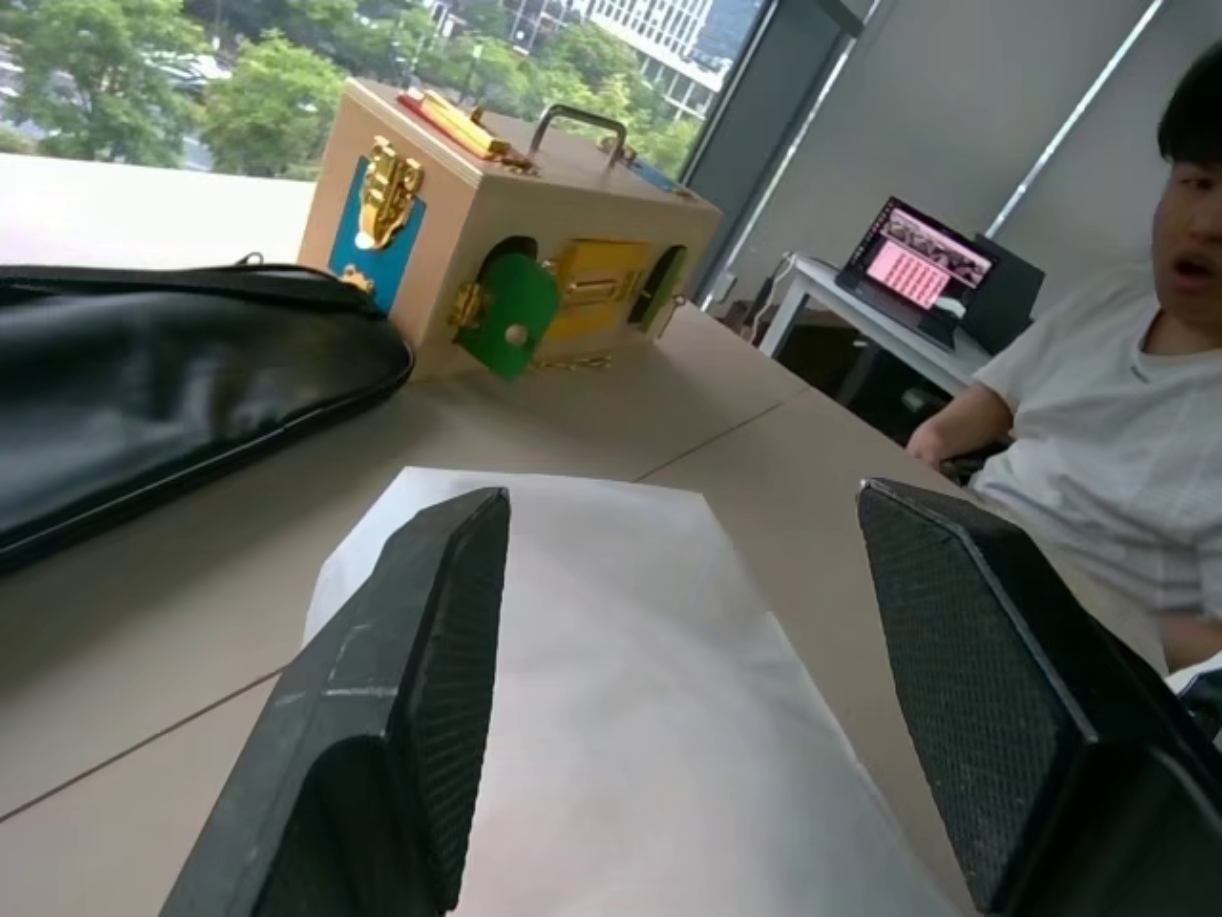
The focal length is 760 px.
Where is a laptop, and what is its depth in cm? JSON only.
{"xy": [913, 268], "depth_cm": 163.5}
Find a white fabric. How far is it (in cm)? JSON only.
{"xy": [673, 772], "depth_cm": 28.3}
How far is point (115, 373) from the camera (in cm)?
29.8
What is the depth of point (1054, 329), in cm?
96.1
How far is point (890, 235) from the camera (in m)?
1.631
